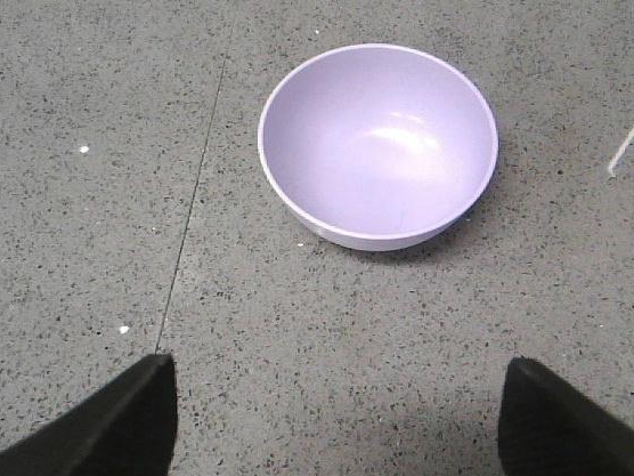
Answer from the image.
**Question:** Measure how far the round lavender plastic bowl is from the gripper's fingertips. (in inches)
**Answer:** 10.5

